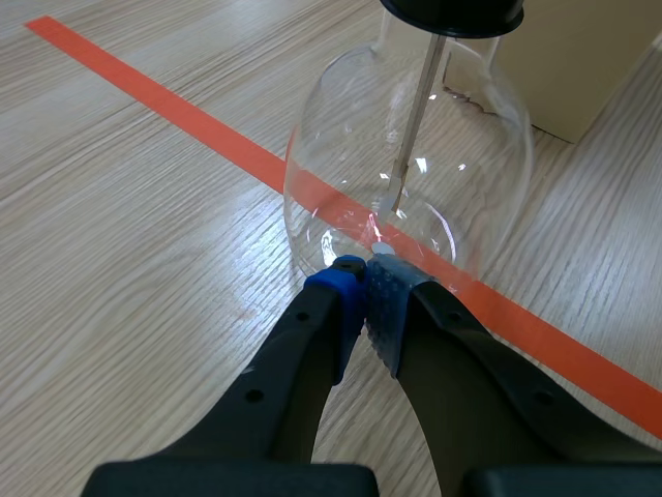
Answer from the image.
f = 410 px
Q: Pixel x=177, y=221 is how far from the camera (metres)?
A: About 0.205 m from the camera.
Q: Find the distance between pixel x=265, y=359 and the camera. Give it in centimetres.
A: Roughly 7.7 cm from the viewpoint.
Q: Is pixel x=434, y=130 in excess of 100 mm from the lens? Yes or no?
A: Yes.
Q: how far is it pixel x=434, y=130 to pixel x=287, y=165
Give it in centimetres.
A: I'd say 10.4 cm.
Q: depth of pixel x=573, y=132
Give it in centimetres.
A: I'd estimate 25.3 cm.
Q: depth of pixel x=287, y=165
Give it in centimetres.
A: I'd estimate 22.1 cm.
